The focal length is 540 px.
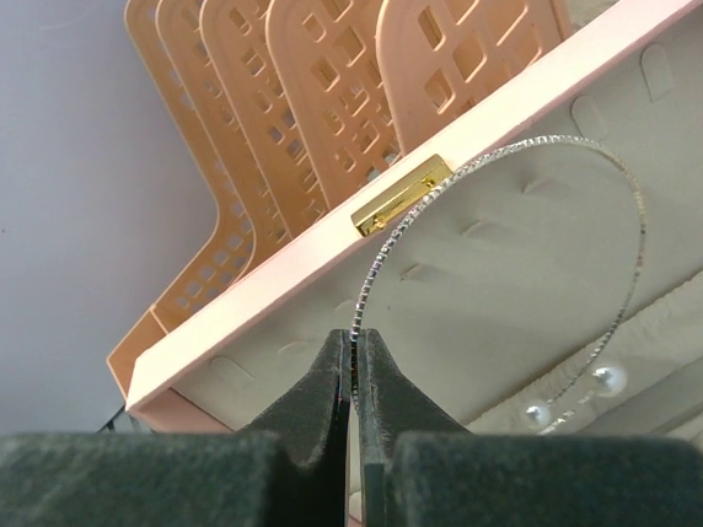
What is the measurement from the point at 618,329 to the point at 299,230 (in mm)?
224

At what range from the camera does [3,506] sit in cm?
3.1

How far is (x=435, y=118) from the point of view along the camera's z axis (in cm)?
20.4

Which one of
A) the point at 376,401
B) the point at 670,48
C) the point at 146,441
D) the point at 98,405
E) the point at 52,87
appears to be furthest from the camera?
the point at 98,405

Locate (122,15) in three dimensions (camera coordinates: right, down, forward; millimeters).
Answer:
(-182, -196, 431)

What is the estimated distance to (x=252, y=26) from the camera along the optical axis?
1.040ft

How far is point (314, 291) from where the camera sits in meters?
0.18

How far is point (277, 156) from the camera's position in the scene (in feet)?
1.16

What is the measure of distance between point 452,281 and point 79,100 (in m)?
0.38

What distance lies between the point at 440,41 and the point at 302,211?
0.20 meters

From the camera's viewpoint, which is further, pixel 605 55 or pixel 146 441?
pixel 605 55

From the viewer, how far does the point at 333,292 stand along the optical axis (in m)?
0.18

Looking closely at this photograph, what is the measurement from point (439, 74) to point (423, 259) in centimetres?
7.0

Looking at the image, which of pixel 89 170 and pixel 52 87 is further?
pixel 89 170

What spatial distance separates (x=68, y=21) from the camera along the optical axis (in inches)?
16.30

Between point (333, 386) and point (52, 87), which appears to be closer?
point (333, 386)

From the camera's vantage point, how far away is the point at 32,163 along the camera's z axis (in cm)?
44.2

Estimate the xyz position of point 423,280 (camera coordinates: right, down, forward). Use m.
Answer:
(0.026, 0.006, 0.191)

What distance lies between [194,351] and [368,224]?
0.07m

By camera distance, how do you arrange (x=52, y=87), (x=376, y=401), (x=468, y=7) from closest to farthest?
(x=376, y=401) → (x=468, y=7) → (x=52, y=87)

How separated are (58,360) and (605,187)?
0.52m

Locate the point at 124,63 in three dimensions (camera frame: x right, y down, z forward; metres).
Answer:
(-0.186, -0.164, 0.446)

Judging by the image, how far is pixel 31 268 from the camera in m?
0.47
